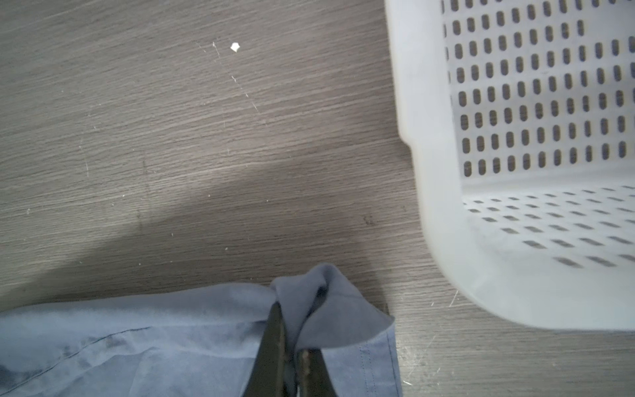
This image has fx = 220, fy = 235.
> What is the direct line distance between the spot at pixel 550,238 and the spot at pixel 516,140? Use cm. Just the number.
8.8
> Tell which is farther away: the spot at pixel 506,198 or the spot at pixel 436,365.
spot at pixel 436,365
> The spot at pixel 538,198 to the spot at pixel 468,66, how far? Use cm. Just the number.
9.6
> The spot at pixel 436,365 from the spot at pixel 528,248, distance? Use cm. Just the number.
13.2
